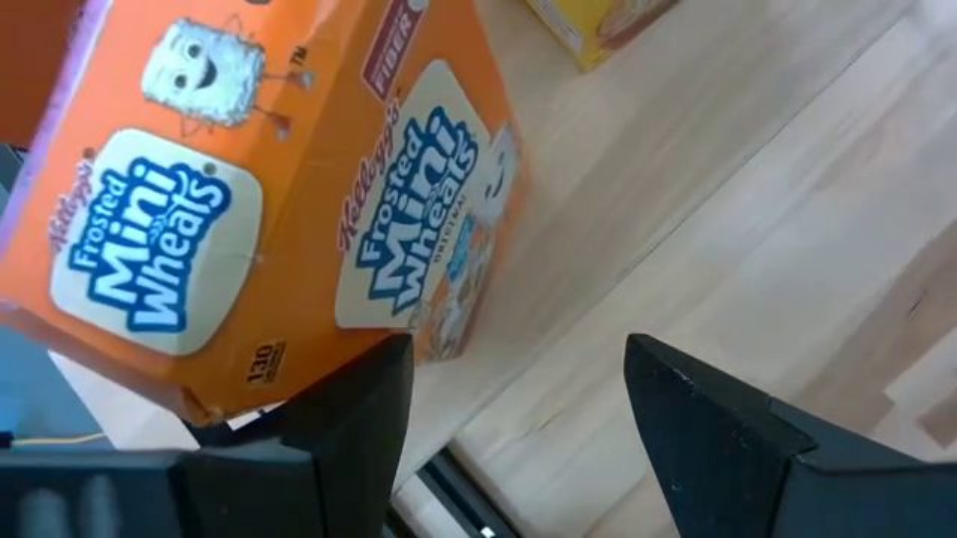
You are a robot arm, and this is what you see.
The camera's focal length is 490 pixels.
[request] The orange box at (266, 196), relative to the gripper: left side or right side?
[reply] Left!
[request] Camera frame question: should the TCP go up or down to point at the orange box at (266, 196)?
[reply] Up, in its own frame.
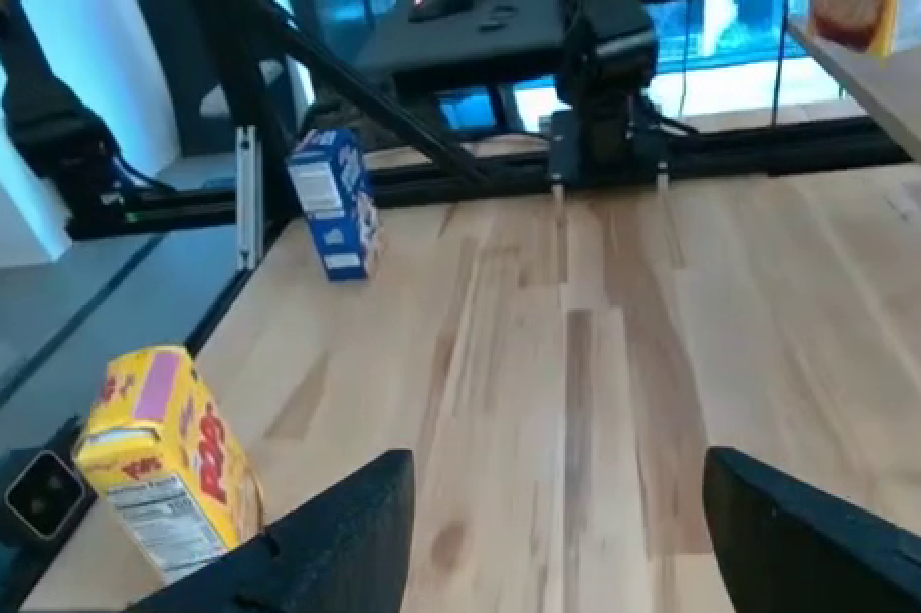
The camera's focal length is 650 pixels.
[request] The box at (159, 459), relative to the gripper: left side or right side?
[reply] Left!
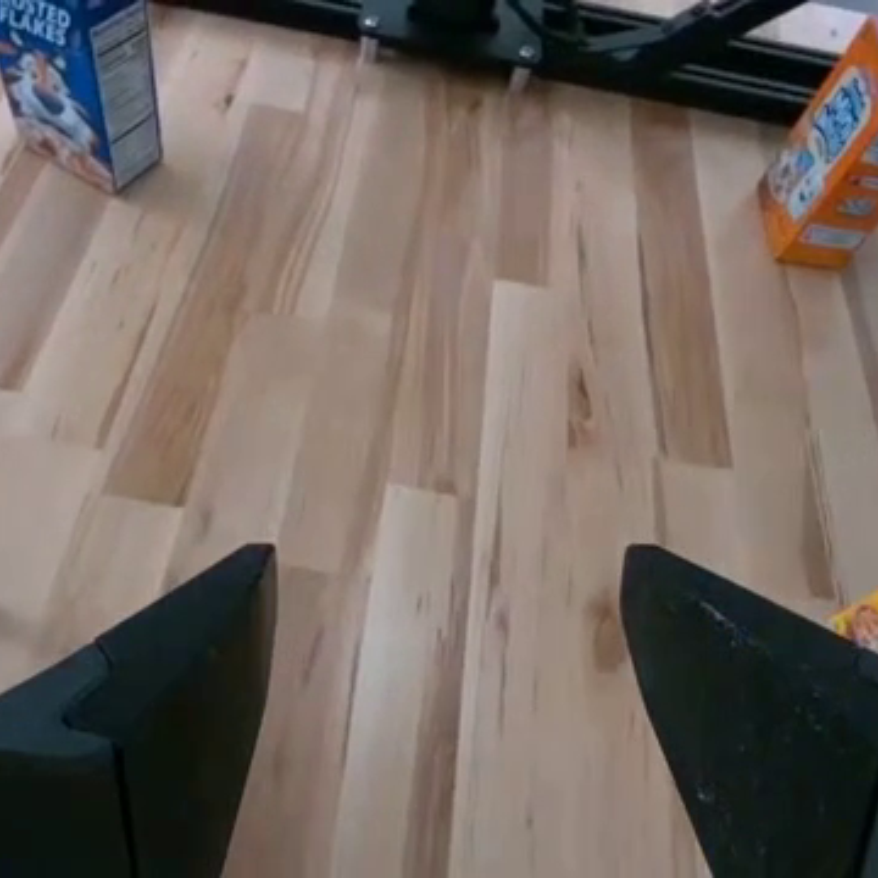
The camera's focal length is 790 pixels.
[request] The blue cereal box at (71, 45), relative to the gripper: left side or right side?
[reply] Left!
